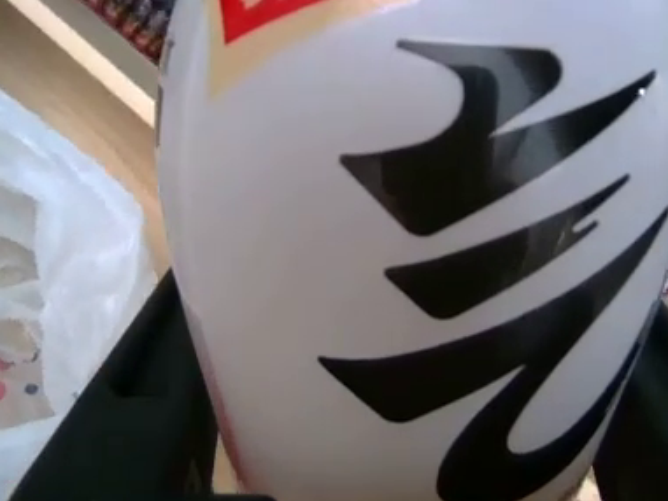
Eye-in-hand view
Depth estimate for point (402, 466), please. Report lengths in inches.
About 2.9 inches
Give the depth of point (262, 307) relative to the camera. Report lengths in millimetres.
About 66 millimetres
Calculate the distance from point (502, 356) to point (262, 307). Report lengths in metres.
About 0.028 metres
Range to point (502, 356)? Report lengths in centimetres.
About 6.6 centimetres
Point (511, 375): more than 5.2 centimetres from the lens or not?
Yep
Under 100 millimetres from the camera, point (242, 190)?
Yep
